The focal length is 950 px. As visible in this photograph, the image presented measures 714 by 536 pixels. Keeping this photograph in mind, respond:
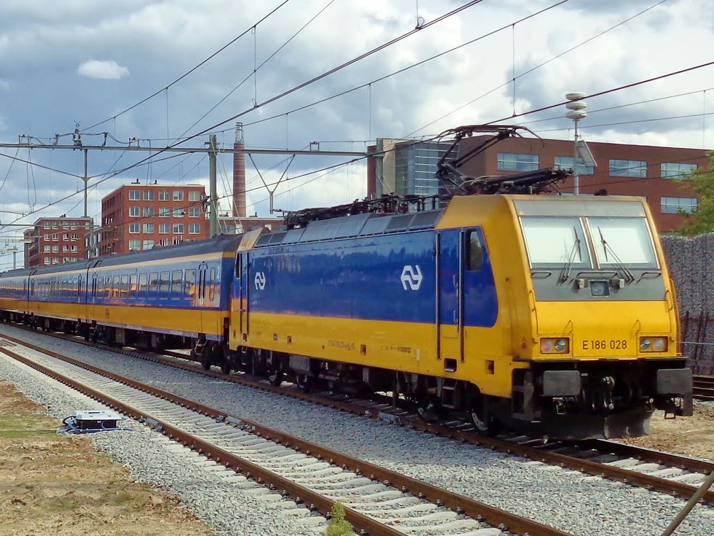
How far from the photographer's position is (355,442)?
1289 cm

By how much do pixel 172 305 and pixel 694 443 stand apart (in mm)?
18409

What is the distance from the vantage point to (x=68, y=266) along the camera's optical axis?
43075 millimetres

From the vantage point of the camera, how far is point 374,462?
1122cm

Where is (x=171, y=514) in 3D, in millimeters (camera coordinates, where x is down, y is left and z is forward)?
(2259, 1701, 8713)

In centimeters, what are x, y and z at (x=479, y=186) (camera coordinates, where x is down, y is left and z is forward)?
(-114, -172, 1330)

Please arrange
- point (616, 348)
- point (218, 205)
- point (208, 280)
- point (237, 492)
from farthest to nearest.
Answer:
1. point (218, 205)
2. point (208, 280)
3. point (616, 348)
4. point (237, 492)

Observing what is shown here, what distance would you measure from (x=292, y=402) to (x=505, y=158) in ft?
154

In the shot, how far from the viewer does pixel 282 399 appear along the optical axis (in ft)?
59.1

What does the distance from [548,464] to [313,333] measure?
24.2 ft

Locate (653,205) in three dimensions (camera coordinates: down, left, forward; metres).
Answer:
(-4.08, -19.31, 61.89)

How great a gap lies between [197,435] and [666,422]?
276 inches

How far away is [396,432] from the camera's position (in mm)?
13550

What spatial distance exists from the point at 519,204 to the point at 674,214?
55073 millimetres

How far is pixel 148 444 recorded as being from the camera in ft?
41.8

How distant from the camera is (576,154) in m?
20.0

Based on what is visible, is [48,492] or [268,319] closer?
[48,492]

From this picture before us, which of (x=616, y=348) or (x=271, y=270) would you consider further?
(x=271, y=270)

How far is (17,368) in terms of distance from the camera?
25.5 metres

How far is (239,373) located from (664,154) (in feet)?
157

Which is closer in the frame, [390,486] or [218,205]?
[390,486]

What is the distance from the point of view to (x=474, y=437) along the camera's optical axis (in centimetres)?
1243

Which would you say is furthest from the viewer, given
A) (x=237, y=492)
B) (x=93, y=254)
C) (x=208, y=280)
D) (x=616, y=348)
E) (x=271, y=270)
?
(x=93, y=254)
